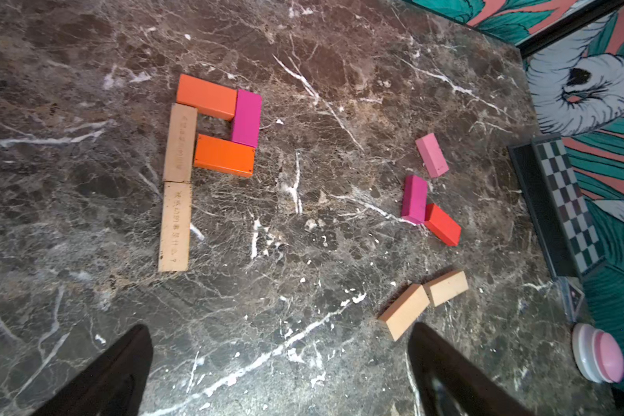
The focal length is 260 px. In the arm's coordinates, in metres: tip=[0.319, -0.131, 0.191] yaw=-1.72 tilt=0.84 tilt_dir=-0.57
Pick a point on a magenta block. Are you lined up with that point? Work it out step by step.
Magenta block: pixel (246, 121)
Spot straight below the gripper: (201, 294)
Gap right in the picture ≈ 0.033 m
Gap up in the picture ≈ 0.166 m
Picture right, in the arm's axes = (cos(yaw), sin(yaw)) = (cos(-1.72), sin(-1.72)) = (-0.149, -0.989)
Picture up, in the arm's axes = (-sin(yaw), cos(yaw)) = (0.989, -0.149)
Move = gap right × picture right + gap up × picture up = 0.033 × (-0.149, -0.989) + 0.166 × (0.989, -0.149) = (0.159, -0.057) m
Goal = tip + move = (0.319, -0.131) + (0.159, -0.057) = (0.478, -0.188) m
Length of the move = √(0.159² + (-0.057)²) = 0.169 m
Lined up (within 0.02 m)? 0.169 ≥ 0.02, so no
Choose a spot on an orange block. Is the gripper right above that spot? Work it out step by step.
Orange block: pixel (214, 99)
Spot straight below the gripper: (201, 294)
Gap right in the picture ≈ -0.002 m
Gap up in the picture ≈ 0.184 m
Picture right, in the arm's axes = (cos(yaw), sin(yaw)) = (cos(-1.72), sin(-1.72)) = (-0.149, -0.989)
Picture up, in the arm's axes = (-sin(yaw), cos(yaw)) = (0.989, -0.149)
Move = gap right × picture right + gap up × picture up = -0.002 × (-0.149, -0.989) + 0.184 × (0.989, -0.149) = (0.182, -0.025) m
Goal = tip + move = (0.319, -0.131) + (0.182, -0.025) = (0.501, -0.156) m
Length of the move = √(0.182² + (-0.025)²) = 0.184 m
Lined up (within 0.02 m)? 0.184 ≥ 0.02, so no
